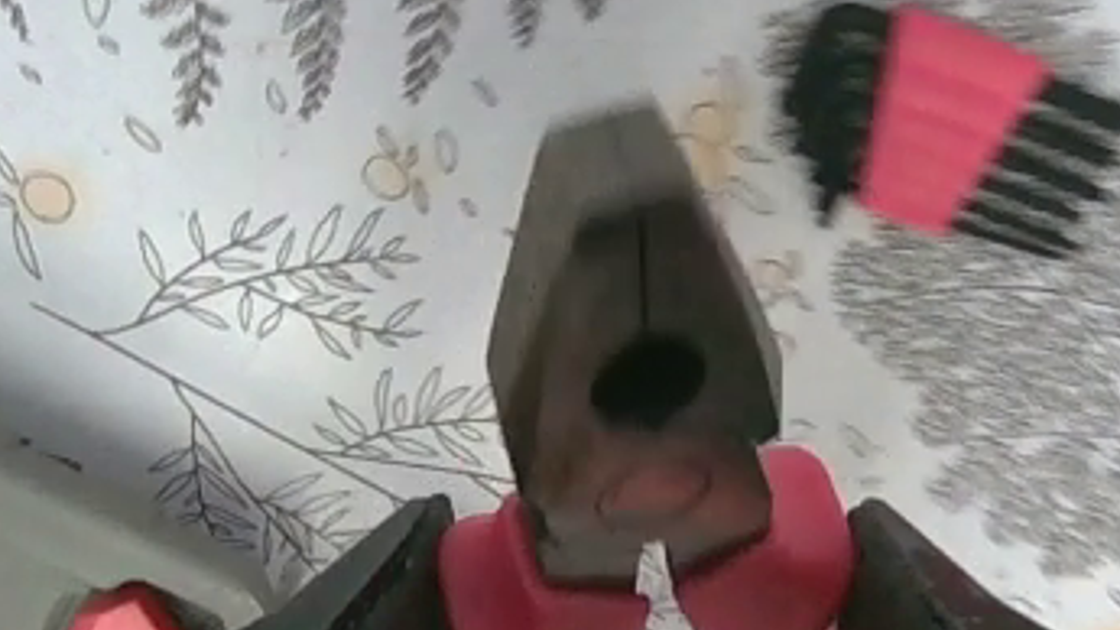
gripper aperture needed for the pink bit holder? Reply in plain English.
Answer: The estimated width of the pink bit holder is 0.035 meters.
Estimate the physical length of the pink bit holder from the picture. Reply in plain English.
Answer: From one end to the other, the pink bit holder is roughly 0.062 meters.
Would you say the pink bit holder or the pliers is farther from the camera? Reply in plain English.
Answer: In this photo, of the pink bit holder and the pliers, the more distant one is the pink bit holder.
